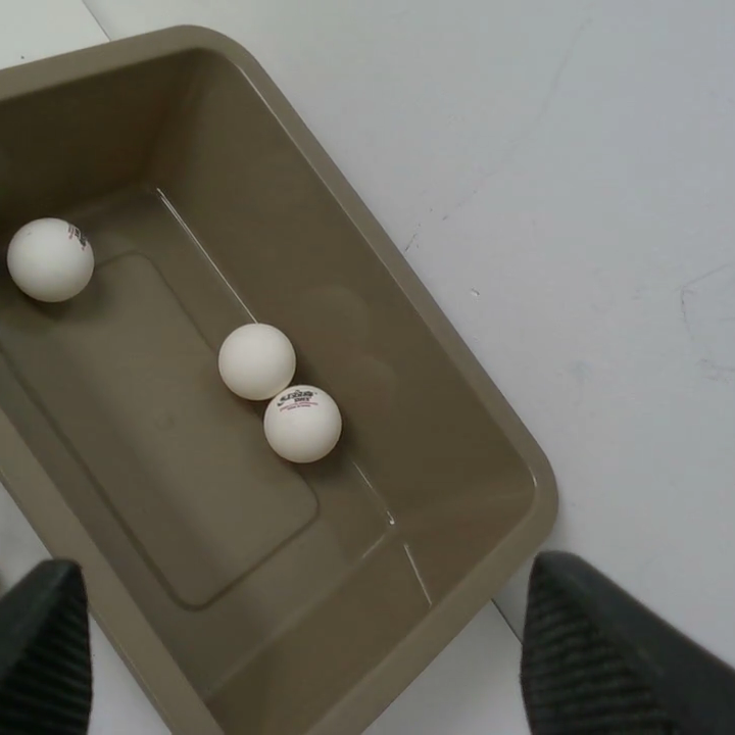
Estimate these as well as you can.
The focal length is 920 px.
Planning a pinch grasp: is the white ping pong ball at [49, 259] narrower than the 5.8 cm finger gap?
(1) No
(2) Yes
2

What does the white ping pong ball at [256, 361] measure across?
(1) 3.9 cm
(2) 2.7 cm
1

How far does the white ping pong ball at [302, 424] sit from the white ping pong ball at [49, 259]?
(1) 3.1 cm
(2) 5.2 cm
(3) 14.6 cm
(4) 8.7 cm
3

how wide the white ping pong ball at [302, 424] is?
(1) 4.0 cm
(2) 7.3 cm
1

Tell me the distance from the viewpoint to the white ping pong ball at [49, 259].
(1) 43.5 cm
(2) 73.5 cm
1

